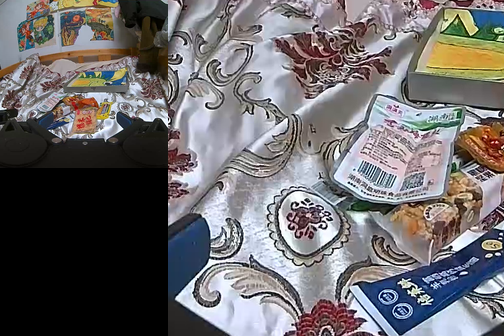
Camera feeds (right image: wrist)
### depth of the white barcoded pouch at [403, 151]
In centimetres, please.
39.8

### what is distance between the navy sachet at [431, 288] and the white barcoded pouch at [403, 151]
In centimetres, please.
14.6

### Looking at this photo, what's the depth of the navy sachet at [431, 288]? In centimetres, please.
28.5

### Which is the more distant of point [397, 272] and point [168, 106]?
point [168, 106]

